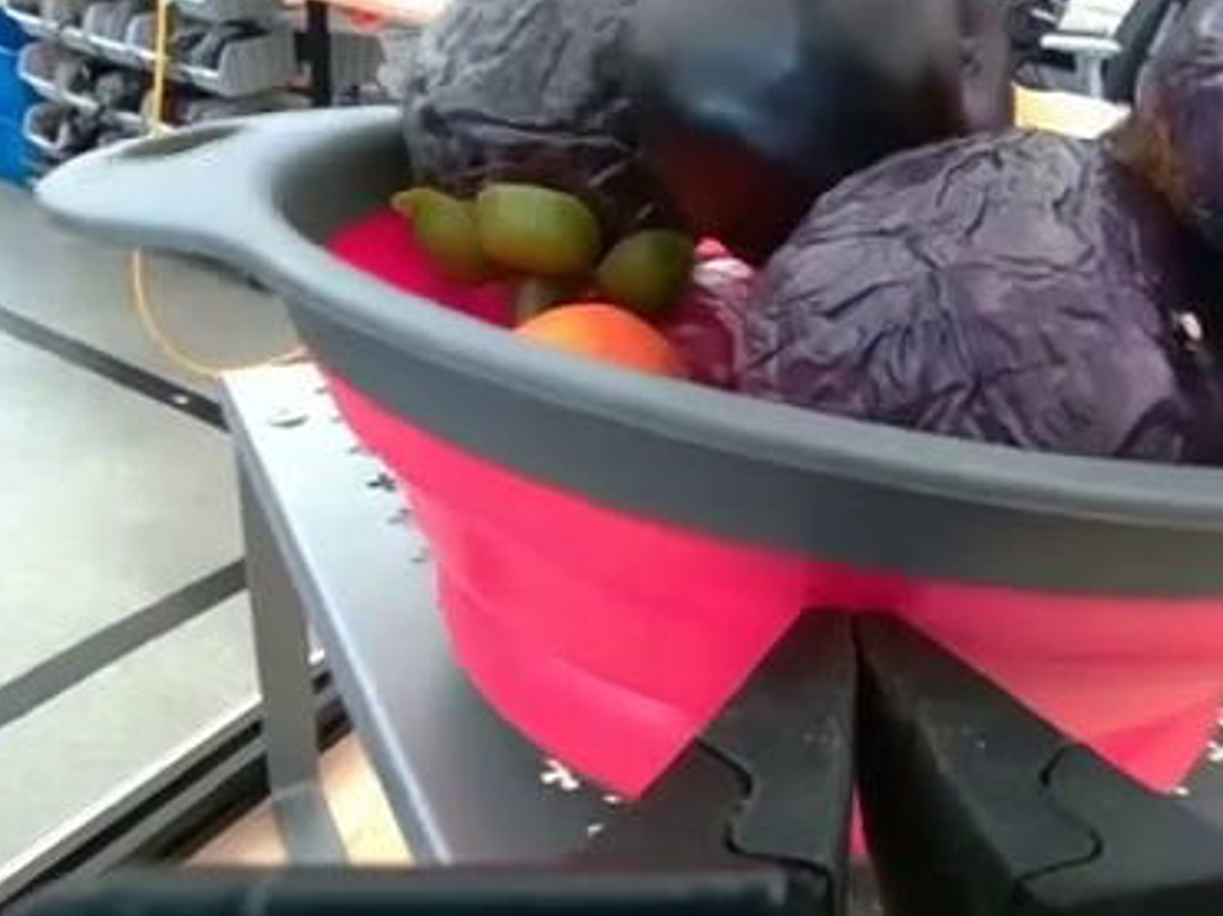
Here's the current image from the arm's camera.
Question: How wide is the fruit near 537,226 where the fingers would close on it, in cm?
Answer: 1.9

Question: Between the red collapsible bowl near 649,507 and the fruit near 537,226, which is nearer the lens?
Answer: red collapsible bowl

